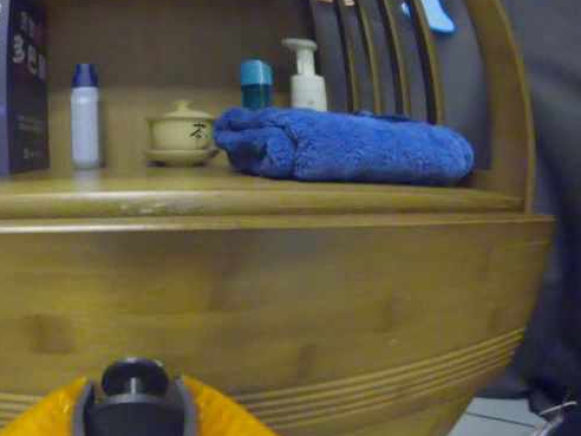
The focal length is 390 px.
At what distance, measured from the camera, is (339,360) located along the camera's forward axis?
18.4 cm

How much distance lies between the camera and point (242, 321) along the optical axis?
16.0 centimetres

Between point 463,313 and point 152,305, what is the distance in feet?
0.617

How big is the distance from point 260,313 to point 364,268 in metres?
0.055

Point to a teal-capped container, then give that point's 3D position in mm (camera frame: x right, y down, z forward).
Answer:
(255,84), at (-29, -172, 417)

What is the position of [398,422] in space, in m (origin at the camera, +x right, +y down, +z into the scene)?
(0.088, 0.148, 0.221)

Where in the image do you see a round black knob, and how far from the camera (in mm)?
[134, 414], 106 mm

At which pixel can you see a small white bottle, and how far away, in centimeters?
(85,116), 35.4 centimeters

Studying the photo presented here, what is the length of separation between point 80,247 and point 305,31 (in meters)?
0.535

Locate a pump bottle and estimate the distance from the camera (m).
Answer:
(306,77), 0.449 m

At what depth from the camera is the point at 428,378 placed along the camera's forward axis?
222mm

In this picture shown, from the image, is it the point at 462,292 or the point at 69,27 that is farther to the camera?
the point at 69,27

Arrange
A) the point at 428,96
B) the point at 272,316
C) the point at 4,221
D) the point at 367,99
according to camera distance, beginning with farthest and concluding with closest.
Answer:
the point at 367,99 > the point at 428,96 > the point at 272,316 > the point at 4,221

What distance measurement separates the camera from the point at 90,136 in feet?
1.188

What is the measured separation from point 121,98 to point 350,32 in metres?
0.316

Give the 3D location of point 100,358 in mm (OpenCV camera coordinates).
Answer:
(-76, 69, 138)

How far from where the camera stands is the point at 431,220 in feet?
0.661

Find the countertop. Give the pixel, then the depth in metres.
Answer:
[33,201], 0.135 metres

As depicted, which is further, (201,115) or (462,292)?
(201,115)

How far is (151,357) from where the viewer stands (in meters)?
0.147

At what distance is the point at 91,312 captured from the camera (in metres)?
0.135

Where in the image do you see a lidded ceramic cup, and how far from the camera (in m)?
(181, 132), 0.379 m

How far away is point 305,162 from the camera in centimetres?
23.2
